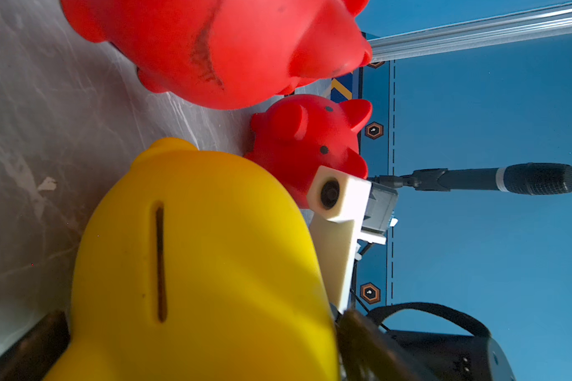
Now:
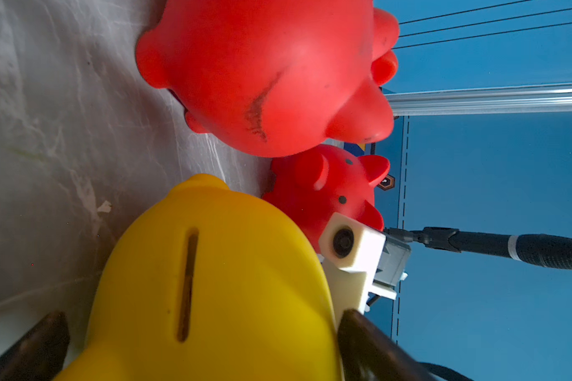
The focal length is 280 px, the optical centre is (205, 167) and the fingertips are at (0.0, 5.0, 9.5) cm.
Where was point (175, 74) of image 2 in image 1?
[108, 20]
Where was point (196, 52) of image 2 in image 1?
out of view
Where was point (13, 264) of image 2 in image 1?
out of view
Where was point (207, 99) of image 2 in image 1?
[145, 44]
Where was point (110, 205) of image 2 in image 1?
[54, 182]
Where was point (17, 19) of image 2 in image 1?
out of view
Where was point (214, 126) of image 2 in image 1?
[163, 78]
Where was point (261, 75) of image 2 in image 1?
[198, 2]
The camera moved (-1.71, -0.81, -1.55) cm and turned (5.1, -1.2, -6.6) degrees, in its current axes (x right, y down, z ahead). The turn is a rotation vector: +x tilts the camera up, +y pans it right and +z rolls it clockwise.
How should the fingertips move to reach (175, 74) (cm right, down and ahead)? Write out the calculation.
In image 1: (108, 20)
Lens distortion: small
Corrected for the turn = (108, 20) rotated by (-5.1, 1.2, 6.6) degrees = (134, 42)
Shift in x = 134 − 175 = -41 px
Pixels from centre = 134 − 205 = -71 px
Depth = (focal length × move right − pixels from centre × move ahead) / shift = (280 × (-1.71) − (-71) × (-1.55)) / (-41) = (-478.8 − 110.05) / (-41) = -588.85 / (-41) = 14.4 cm
Right of the camera ≈ -1.6 cm
Down from the camera ≈ -4.5 cm
From the fingertips = (right, down, depth) − fingertips = (-1.6, -4.5, 14.4) − (0.0, 5.0, 9.5) = (-1.6, -9.5, 4.9) cm
Between the fingers? no
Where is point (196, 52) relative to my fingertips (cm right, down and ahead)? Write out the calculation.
In image 1: out of view, so can't triangulate
Depth by eye ≈ 11.9 cm
Right of the camera ≈ -0.4 cm
Down from the camera ≈ -4.6 cm
From the fingertips = (right, down, depth) − fingertips = (-0.4, -4.6, 11.9) − (0.0, 5.0, 9.5) = (-0.4, -9.6, 2.4) cm
Between the fingers? no
